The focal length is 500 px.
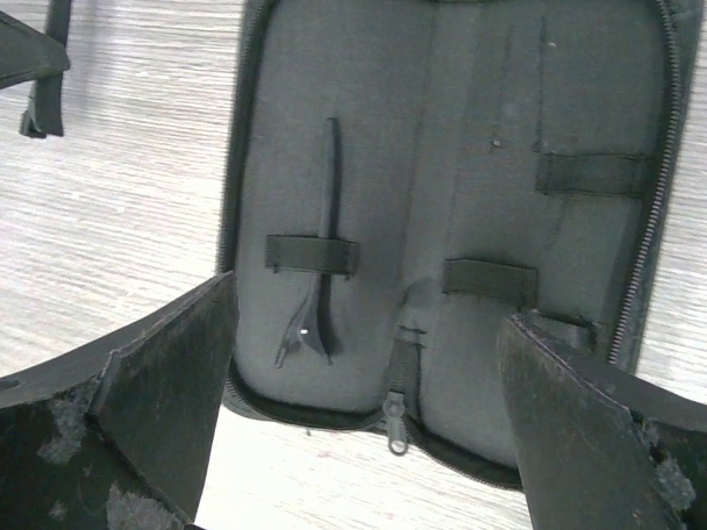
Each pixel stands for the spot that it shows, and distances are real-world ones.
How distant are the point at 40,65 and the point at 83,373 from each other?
0.769 feet

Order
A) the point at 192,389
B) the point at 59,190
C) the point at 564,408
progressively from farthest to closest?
the point at 59,190, the point at 192,389, the point at 564,408

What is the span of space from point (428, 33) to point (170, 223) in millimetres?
171

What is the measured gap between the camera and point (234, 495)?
28.7cm

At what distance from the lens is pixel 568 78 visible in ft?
0.645

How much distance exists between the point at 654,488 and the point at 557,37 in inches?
7.31

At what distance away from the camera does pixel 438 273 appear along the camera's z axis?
0.233 metres

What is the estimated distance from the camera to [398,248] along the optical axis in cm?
23.7

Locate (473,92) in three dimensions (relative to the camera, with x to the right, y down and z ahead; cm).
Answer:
(5.3, -7.6, 21.9)

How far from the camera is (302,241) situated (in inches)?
9.18

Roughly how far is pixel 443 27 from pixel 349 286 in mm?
125

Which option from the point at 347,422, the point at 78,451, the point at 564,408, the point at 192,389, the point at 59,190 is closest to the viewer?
the point at 78,451

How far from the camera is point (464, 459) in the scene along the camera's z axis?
22.5 centimetres

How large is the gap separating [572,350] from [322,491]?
201mm

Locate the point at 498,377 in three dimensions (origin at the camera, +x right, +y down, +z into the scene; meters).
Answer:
(0.063, 0.049, 0.218)

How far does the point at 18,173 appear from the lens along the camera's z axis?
321mm

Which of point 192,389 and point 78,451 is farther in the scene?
point 192,389

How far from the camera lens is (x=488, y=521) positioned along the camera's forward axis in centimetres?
24.0

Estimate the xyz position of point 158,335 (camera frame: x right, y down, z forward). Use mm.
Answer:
(-40, 15, 105)

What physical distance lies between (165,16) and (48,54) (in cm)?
6.3

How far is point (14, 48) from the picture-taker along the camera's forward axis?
0.246 metres

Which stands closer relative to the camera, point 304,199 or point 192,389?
point 192,389

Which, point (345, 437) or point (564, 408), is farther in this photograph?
point (345, 437)
